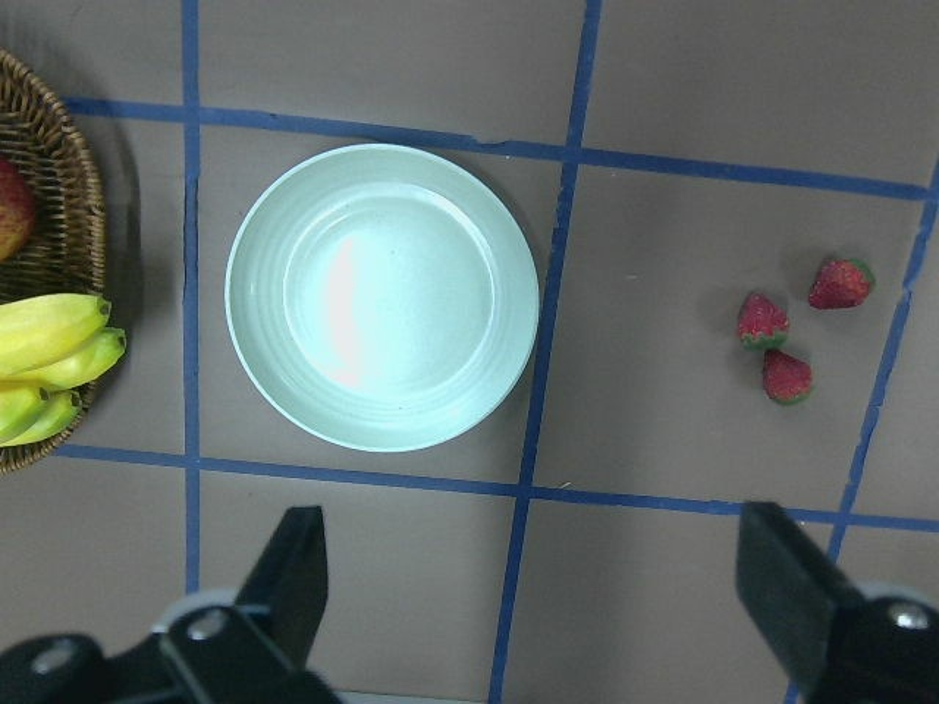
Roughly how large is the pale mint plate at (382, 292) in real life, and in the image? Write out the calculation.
Physical size: about 19.6 cm
Opposite edges: (223, 298), (539, 298)
Size in pixels = 539 - 223 = 316 px
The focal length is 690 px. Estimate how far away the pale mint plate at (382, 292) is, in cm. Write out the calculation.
Distance = focal length * physical size / size in pixels = 690 * 19.6 / 316 = 42.8 cm
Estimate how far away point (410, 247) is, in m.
0.438
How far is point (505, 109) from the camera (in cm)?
42.1
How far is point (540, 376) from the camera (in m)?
0.472
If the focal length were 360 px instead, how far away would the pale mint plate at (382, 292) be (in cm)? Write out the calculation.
Distance = focal length * physical size / size in pixels = 360 * 19.6 / 316 = 22.3 cm
